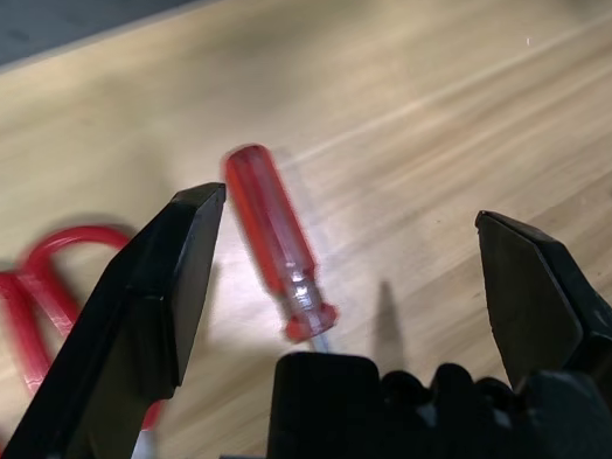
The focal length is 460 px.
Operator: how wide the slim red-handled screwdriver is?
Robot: roughly 0.024 m
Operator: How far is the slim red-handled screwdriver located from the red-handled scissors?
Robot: roughly 0.103 m
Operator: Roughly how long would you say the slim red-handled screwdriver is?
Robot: roughly 0.086 m
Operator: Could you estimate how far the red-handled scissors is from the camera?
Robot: roughly 0.183 m
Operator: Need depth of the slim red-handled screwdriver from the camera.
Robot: roughly 0.190 m
